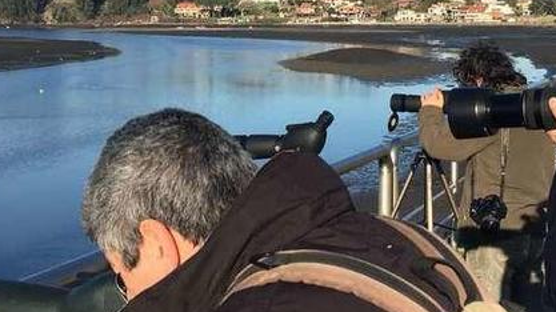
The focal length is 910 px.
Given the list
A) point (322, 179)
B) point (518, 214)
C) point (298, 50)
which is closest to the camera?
point (322, 179)

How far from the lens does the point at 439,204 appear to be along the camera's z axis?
304 inches

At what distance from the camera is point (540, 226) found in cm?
372

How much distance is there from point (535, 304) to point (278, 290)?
3364mm

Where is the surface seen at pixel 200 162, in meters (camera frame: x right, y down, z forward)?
(-0.12, 0.01, 1.36)

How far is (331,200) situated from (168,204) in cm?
26

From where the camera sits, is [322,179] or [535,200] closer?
[322,179]

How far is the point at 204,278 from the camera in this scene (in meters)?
1.20

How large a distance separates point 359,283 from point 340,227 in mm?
135

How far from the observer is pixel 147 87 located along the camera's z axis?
98.2ft

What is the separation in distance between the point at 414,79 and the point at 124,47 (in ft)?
118

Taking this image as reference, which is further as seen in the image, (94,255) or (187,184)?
(94,255)

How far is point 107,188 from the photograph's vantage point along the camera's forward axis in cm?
138

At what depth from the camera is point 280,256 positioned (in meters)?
1.14

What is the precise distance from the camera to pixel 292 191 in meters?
1.23

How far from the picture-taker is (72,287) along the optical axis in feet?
5.20

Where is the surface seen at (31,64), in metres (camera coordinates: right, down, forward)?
(-11.18, -4.14, 41.53)

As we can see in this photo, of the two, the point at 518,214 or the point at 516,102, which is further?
the point at 518,214

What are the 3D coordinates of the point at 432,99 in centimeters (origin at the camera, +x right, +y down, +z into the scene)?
(45, -16, 262)

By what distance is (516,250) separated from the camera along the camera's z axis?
146 inches

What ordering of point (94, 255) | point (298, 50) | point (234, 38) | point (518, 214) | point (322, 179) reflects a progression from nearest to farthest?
point (322, 179) → point (94, 255) → point (518, 214) → point (298, 50) → point (234, 38)

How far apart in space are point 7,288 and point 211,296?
0.44m

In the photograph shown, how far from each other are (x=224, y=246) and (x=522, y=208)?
2746mm
